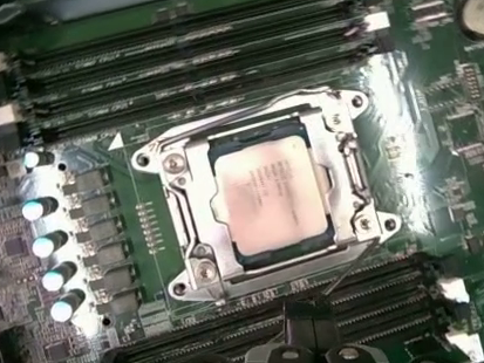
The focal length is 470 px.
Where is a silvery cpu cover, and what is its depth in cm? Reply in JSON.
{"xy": [339, 161], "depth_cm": 19.7}
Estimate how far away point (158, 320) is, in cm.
19.2
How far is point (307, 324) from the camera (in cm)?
13.6
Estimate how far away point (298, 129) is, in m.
0.195
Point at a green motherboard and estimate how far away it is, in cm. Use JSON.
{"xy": [471, 191], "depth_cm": 21.0}
